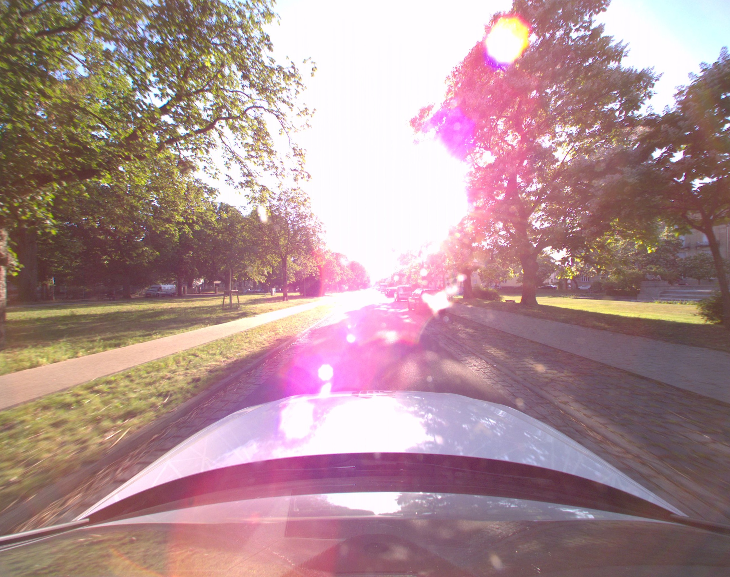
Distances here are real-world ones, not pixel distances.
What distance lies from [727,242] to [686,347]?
3391 inches

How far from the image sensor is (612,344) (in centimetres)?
641

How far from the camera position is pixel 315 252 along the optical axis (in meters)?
24.2

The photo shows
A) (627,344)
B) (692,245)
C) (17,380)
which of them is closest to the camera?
(17,380)

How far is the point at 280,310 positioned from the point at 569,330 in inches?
591

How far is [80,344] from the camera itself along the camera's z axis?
6391 millimetres

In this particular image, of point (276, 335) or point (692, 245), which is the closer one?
point (276, 335)

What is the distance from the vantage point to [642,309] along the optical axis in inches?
912

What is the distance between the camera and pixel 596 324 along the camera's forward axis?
898cm

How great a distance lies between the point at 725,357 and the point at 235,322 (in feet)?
45.4

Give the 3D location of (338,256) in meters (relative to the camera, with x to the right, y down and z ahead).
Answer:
(-6.54, -6.11, 55.78)

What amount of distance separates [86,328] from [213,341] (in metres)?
5.34

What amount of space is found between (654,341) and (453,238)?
1686 centimetres

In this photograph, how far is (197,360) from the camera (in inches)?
217

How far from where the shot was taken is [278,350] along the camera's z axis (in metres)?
7.01

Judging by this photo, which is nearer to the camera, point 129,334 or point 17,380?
point 17,380

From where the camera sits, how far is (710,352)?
17.8 ft

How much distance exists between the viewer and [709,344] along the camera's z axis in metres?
5.84

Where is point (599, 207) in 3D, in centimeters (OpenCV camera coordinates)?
(650, -222, 774)

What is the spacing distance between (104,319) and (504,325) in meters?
16.5

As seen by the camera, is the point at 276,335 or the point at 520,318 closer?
the point at 276,335

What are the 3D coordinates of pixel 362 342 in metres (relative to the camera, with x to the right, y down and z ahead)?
(-0.22, 1.56, 7.80)

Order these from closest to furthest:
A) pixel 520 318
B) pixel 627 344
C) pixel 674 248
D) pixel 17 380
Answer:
pixel 17 380
pixel 627 344
pixel 520 318
pixel 674 248
